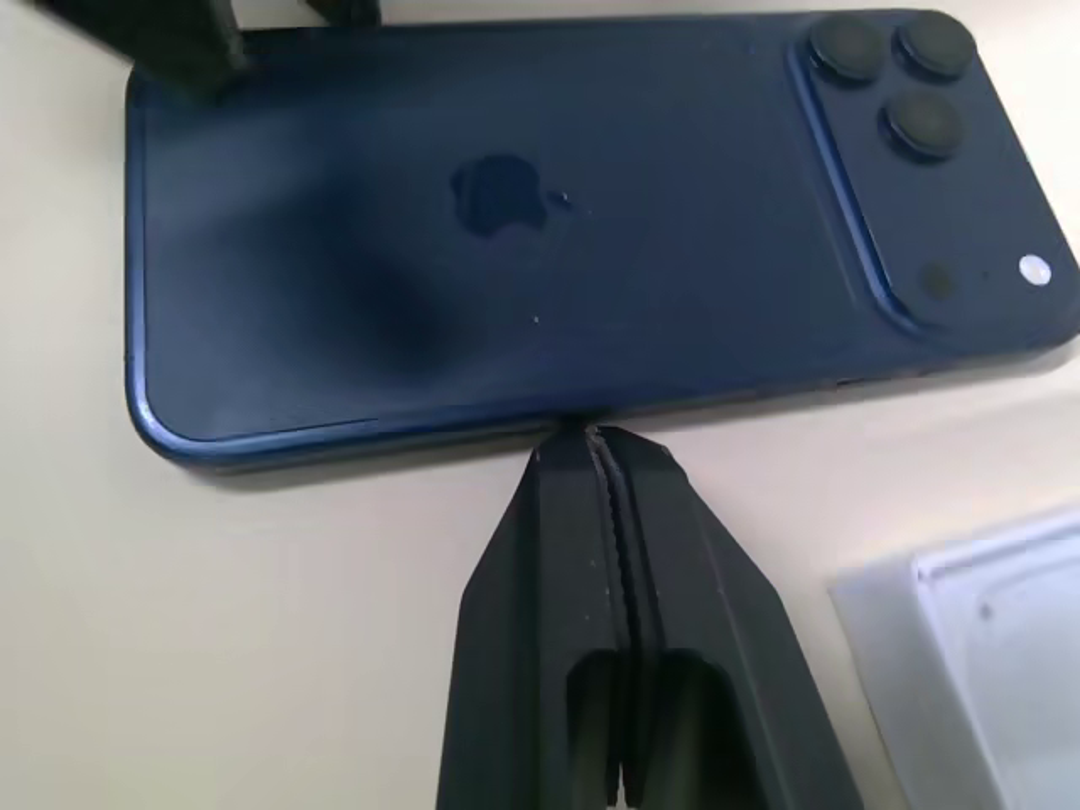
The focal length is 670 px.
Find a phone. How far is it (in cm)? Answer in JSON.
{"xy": [441, 232], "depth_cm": 9.9}
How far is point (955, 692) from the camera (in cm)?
8.0
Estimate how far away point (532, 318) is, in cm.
9.7
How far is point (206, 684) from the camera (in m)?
0.088
